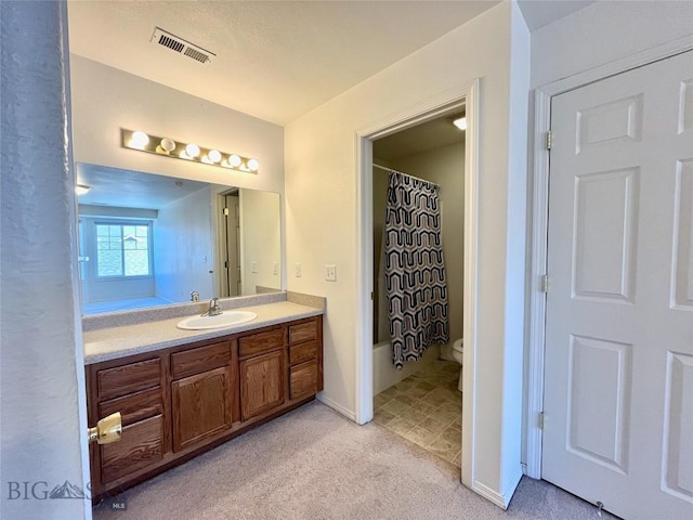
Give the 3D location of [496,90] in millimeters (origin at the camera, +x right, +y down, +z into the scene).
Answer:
(728, -823, 1444)

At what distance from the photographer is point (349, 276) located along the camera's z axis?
88.5 inches

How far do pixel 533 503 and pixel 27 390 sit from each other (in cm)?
208

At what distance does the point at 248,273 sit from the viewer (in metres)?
2.61

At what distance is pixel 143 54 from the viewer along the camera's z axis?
69.1 inches

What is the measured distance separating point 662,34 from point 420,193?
5.90 ft

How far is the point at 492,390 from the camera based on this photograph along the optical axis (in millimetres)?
1510

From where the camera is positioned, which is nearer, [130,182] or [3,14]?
[3,14]

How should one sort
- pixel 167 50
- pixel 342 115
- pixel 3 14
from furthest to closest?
pixel 342 115
pixel 167 50
pixel 3 14

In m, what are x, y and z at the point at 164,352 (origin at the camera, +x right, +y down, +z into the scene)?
(-1.02, 0.52, 1.67)

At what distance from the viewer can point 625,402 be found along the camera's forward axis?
4.55ft

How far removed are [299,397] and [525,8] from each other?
2.76m

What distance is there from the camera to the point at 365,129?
2061 mm

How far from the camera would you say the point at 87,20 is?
4.86 ft

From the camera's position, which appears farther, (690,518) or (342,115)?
(342,115)

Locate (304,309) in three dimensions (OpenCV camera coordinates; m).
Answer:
(-0.35, 0.41, 2.47)

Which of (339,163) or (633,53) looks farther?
(339,163)

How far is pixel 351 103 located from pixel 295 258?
1340 mm

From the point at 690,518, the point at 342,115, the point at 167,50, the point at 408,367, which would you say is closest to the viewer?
the point at 690,518

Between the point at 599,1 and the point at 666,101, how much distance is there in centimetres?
56

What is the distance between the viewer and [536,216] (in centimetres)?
160

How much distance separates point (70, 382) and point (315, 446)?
1.96m

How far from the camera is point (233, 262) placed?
2.53m
